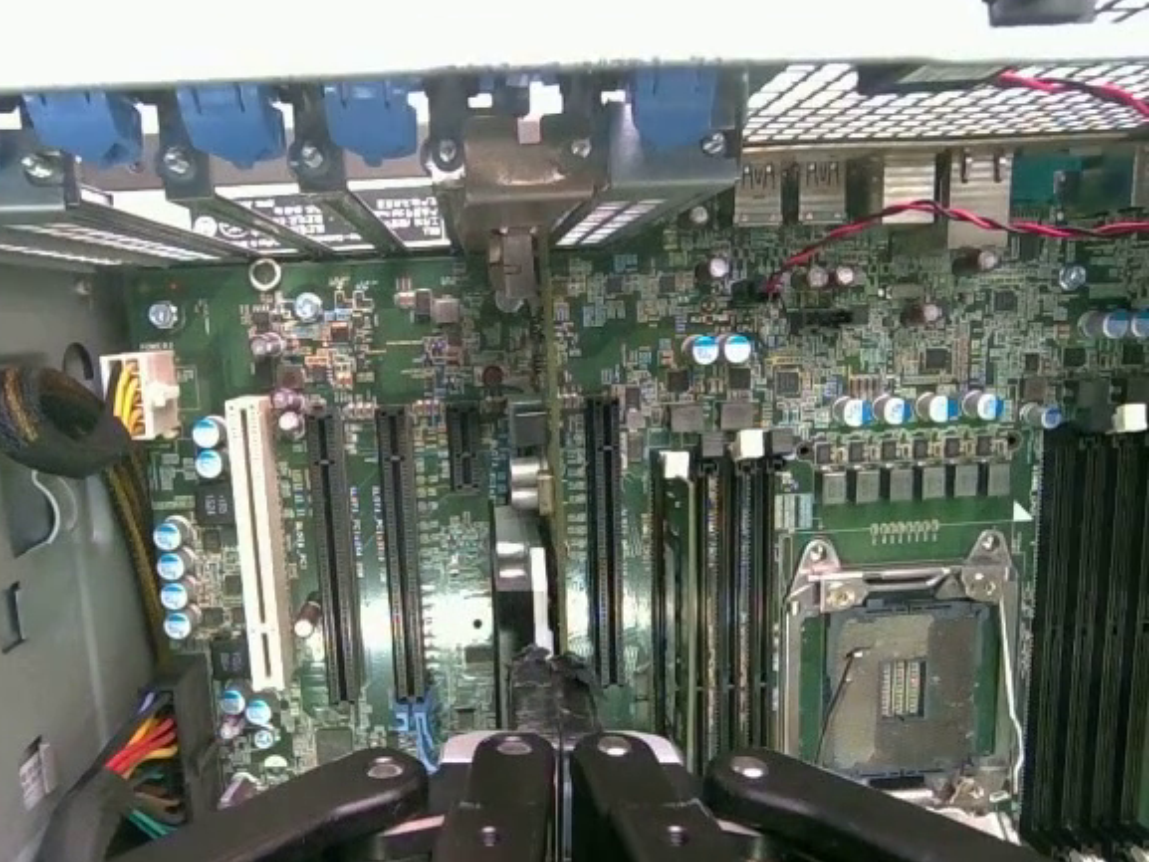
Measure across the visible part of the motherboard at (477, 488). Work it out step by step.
Real size ~ 27.7 cm
Edges: (150, 475), (1045, 513)
Size in pixels = sqrt((1045 - 150)**2 + (513 - 475)**2) = 896 px
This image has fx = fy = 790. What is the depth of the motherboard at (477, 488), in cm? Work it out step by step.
Distance = focal length * real size / size in pixels = 790 * 27.7 / 896 = 24.4 cm
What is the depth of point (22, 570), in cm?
18.2
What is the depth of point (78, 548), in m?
0.207
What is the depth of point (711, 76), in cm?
10.3
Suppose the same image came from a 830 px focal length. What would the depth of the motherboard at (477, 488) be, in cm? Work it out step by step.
Distance = focal length * real size / size in pixels = 830 * 27.7 / 896 = 25.7 cm
